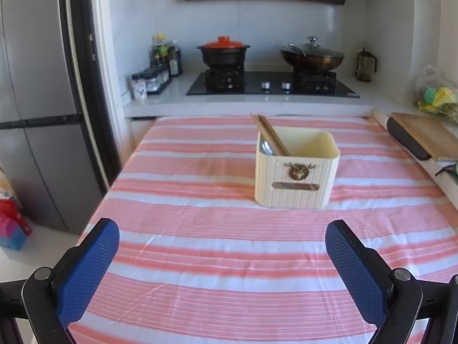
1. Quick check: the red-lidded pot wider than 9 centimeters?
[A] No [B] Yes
B
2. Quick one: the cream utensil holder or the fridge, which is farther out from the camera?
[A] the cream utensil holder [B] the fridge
B
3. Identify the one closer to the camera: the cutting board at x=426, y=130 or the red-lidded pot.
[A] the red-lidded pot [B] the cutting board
B
